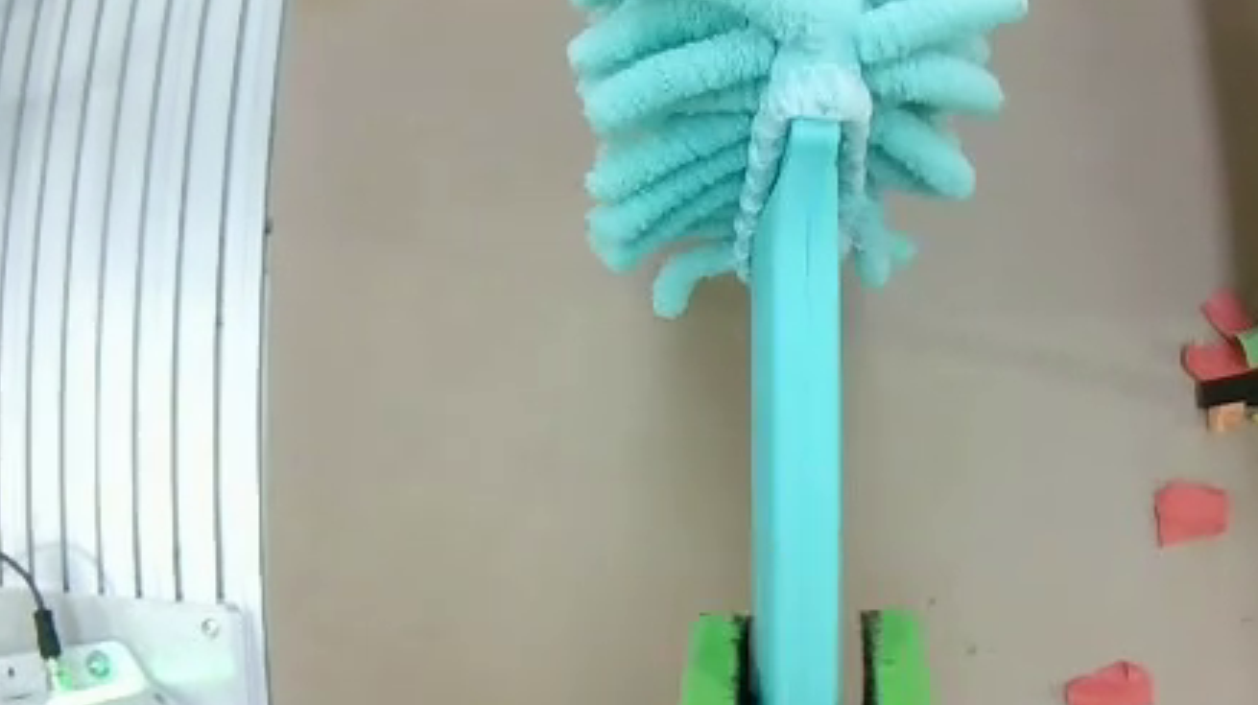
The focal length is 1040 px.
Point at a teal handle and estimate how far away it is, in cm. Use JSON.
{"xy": [798, 231], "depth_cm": 12.6}
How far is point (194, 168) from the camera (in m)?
0.569
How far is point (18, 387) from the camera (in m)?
0.560
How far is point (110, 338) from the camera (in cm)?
56.1
